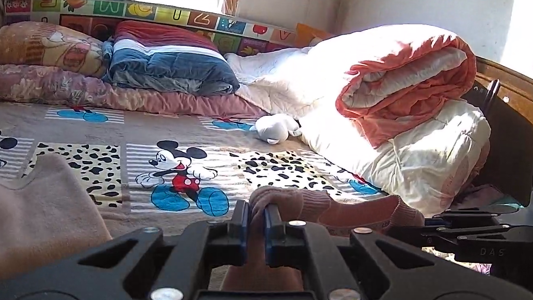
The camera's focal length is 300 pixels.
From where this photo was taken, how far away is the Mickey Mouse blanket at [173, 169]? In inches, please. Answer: About 30.6 inches
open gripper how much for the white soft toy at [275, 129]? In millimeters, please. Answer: About 107 millimeters
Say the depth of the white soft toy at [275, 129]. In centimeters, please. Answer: About 108.0 centimeters
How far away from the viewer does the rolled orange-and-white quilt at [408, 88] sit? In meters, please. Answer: About 0.884 meters
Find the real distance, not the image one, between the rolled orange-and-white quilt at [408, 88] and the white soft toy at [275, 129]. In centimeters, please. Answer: About 48.8 centimeters
